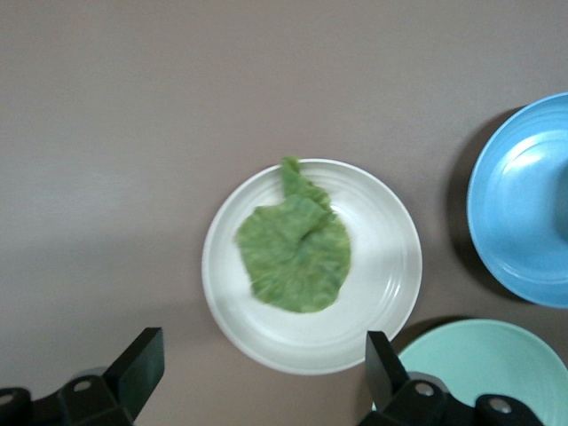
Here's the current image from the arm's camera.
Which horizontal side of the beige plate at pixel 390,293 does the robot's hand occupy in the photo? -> Left.
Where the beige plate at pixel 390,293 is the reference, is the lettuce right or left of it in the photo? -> Left.
